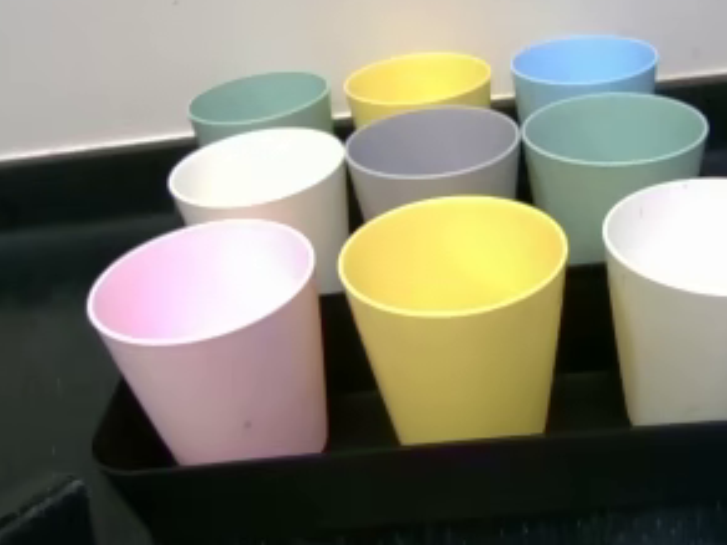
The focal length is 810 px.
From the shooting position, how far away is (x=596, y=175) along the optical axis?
1.006 feet

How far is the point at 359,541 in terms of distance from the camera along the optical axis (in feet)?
0.936

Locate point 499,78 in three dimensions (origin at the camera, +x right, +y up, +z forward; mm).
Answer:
(82, 116, 478)

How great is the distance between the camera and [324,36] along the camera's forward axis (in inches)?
18.67

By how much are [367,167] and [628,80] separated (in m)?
0.135

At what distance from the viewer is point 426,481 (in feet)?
0.883

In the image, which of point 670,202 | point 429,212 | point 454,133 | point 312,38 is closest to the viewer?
point 670,202

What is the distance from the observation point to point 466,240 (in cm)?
29.9

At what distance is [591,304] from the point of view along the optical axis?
1.055 feet

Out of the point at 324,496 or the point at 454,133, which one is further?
the point at 454,133

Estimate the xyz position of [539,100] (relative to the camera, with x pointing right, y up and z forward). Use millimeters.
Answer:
(87, 85, 393)

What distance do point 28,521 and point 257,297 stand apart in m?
0.218

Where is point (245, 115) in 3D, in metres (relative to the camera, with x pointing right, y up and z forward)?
(-0.062, 0.084, 0.441)

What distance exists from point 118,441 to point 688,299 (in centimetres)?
20.0

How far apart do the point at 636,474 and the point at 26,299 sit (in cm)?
35.0

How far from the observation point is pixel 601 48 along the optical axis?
42.5 centimetres

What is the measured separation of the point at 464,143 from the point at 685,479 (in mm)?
176

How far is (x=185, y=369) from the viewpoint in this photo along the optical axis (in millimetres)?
251

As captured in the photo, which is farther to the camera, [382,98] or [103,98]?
[103,98]

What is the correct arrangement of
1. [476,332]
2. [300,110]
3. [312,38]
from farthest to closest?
[312,38], [300,110], [476,332]

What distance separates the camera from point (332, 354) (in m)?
0.340

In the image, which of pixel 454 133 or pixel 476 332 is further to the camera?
pixel 454 133

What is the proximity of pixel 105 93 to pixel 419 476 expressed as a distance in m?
0.338
